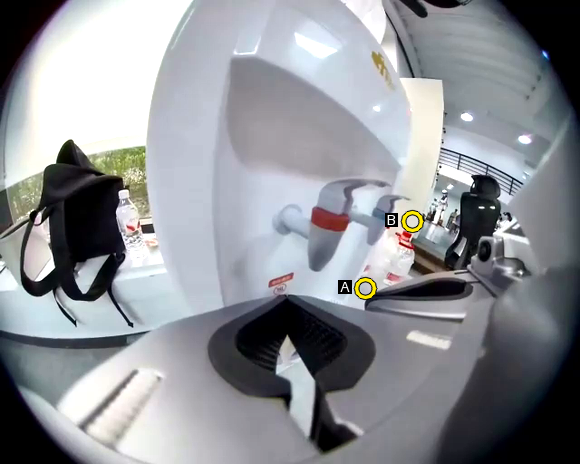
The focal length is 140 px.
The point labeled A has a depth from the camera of 0.871 m.
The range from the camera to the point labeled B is 0.881 m.
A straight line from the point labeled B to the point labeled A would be 0.666 m long.
